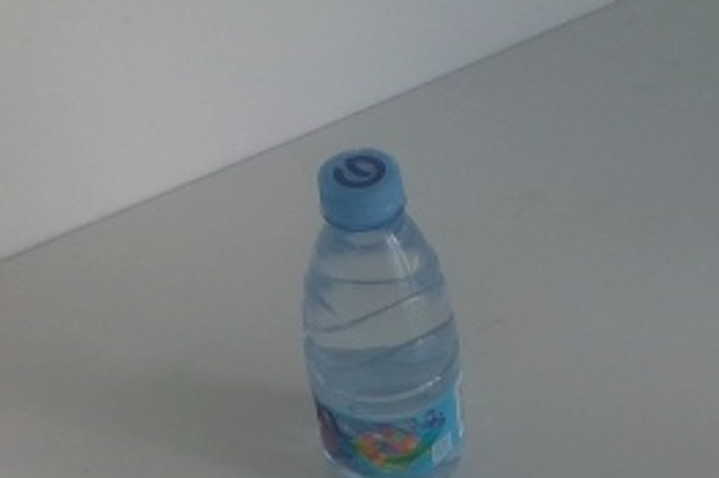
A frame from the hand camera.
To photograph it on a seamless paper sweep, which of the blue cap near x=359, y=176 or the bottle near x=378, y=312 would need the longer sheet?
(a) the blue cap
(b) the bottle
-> b
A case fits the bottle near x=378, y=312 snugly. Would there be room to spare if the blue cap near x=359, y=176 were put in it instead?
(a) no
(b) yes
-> b
